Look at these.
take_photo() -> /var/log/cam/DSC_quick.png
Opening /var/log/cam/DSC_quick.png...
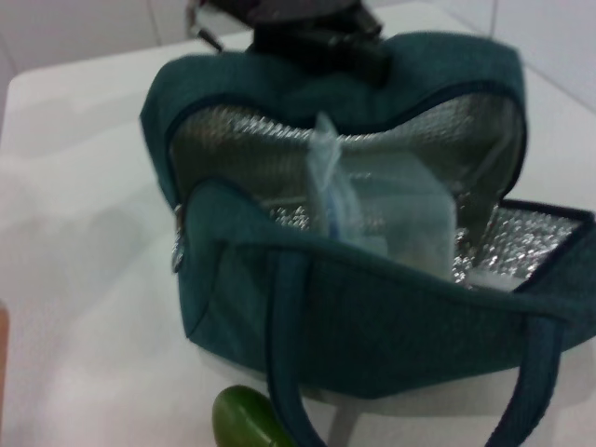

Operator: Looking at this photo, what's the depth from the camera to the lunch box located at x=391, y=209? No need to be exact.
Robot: 12 inches
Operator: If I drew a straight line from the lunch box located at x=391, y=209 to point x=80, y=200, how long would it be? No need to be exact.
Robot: 14 inches
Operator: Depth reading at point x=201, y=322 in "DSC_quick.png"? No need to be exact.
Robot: 14 inches
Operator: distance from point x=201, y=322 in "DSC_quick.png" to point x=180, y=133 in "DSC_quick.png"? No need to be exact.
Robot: 5 inches
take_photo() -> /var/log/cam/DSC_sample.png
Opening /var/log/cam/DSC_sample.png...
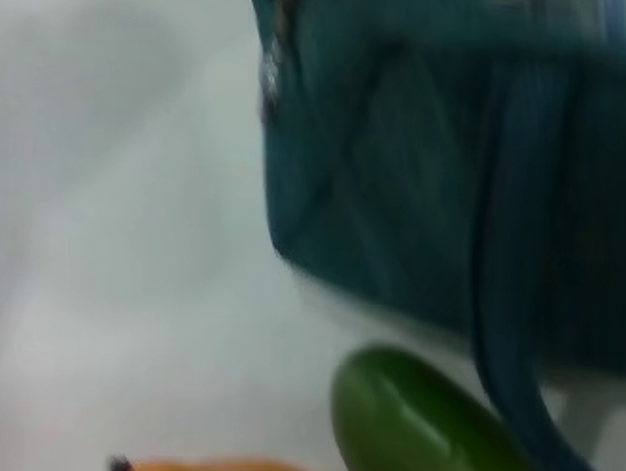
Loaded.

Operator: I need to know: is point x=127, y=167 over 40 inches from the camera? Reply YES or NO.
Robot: NO
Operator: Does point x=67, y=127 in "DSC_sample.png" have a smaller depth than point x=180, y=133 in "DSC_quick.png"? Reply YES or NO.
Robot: NO
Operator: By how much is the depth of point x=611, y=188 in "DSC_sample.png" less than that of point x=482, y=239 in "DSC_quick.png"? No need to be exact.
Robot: 3 inches
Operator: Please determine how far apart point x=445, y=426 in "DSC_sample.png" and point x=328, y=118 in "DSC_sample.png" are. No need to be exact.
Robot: 4 inches
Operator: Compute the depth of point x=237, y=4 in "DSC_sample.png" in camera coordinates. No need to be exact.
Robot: 20 inches
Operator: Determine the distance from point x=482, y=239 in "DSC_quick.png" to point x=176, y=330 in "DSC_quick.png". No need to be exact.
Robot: 9 inches
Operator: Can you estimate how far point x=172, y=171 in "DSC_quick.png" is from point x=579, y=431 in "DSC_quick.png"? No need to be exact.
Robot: 11 inches
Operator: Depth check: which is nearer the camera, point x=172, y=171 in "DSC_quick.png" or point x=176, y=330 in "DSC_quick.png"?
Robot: point x=172, y=171 in "DSC_quick.png"
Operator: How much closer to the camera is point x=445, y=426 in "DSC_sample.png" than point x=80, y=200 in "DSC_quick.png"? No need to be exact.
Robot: 8 inches
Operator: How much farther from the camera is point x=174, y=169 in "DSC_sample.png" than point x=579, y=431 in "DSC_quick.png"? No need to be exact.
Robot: 4 inches
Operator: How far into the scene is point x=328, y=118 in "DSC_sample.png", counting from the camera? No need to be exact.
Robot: 12 inches
